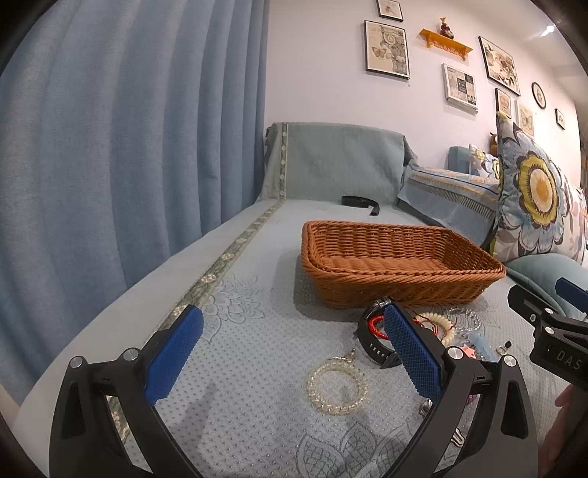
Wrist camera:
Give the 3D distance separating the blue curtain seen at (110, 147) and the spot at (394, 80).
Approx. 157 cm
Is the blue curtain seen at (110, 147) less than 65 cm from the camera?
Yes
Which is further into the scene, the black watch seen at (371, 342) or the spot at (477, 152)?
The spot at (477, 152)
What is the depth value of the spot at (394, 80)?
Approx. 109 cm
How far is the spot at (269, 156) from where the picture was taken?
Approx. 119 cm
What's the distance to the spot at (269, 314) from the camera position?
Approx. 25 cm
